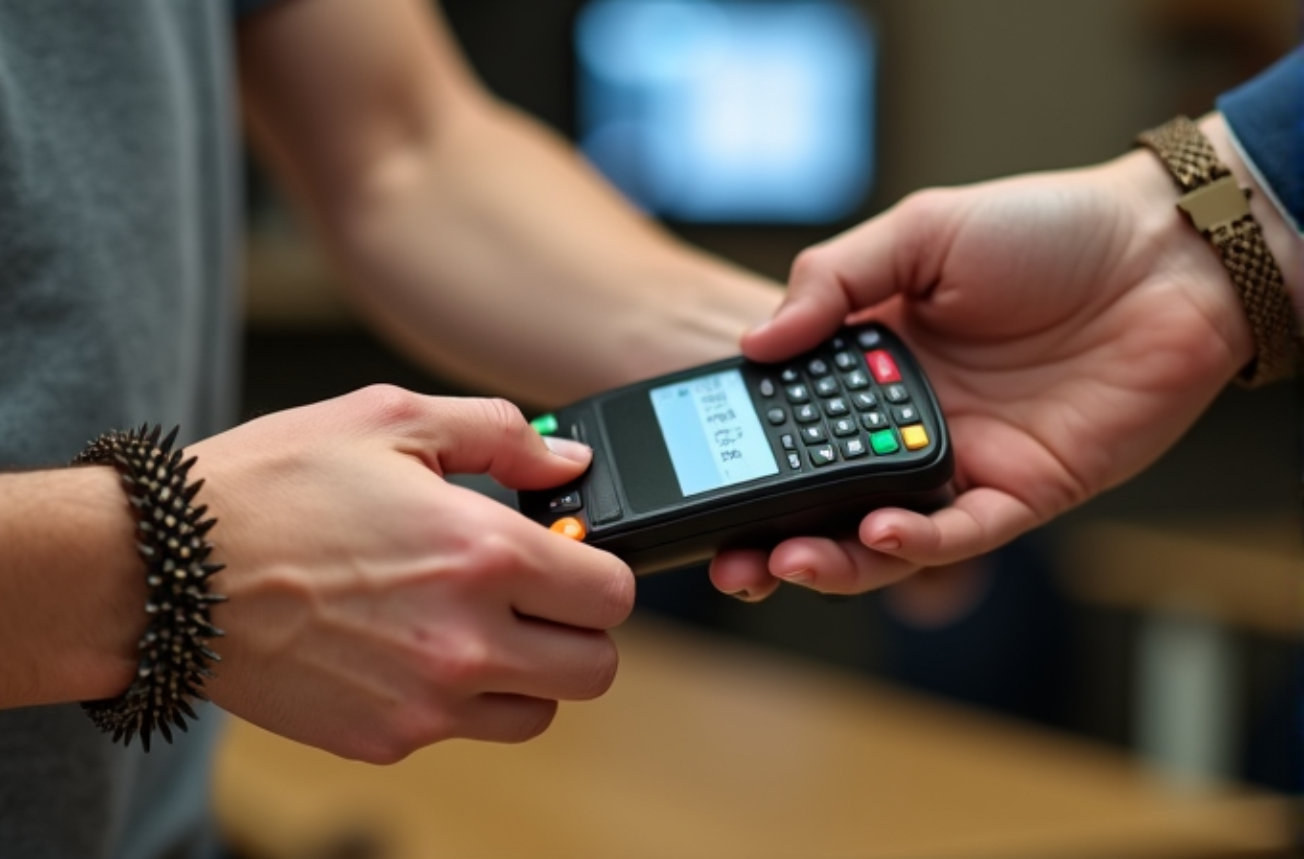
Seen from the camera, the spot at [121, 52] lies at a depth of 76.3 centimeters.
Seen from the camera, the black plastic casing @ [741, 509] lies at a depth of 70.4 centimeters.
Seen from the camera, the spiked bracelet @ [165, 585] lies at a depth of 60.1 centimeters.
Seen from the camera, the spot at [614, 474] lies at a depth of 72.0 centimeters.
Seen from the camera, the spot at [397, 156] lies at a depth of 93.2 centimeters.
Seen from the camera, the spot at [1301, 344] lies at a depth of 75.5 centimeters.
